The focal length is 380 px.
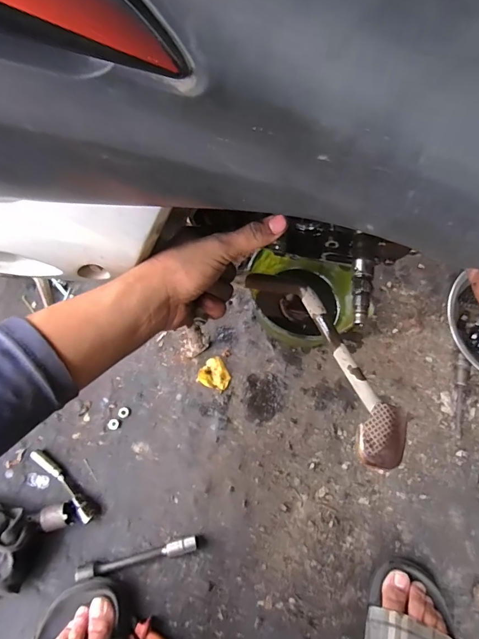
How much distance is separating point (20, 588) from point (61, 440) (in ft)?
0.612

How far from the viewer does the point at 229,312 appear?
651 mm

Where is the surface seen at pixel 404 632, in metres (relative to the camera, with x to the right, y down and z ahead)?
(0.200, 0.377, 0.463)

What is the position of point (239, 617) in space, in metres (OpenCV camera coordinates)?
(0.000, 0.397, 0.516)

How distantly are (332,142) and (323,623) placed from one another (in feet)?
1.957

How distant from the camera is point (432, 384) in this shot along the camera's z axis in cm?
61.2

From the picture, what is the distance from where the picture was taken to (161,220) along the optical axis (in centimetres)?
27.6

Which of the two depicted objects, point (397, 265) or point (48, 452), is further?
point (397, 265)

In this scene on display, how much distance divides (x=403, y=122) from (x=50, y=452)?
596 millimetres

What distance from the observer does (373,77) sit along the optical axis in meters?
0.145

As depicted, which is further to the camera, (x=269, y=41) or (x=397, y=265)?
(x=397, y=265)

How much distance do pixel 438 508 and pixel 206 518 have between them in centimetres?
33.5

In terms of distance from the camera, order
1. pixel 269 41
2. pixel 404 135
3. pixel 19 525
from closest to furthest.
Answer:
pixel 269 41 → pixel 404 135 → pixel 19 525

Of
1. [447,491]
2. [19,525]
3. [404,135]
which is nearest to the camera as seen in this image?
[404,135]

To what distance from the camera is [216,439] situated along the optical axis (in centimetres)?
57.7

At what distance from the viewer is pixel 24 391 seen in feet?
0.785

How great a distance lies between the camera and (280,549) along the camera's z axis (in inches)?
21.20

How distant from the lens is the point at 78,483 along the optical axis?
1.816ft

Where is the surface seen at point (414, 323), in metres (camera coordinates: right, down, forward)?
(0.297, 0.006, 0.645)

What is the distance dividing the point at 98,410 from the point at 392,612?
0.480 m

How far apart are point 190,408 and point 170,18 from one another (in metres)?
0.528

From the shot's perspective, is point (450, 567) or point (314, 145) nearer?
point (314, 145)

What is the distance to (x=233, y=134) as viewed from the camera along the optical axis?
16.5 cm
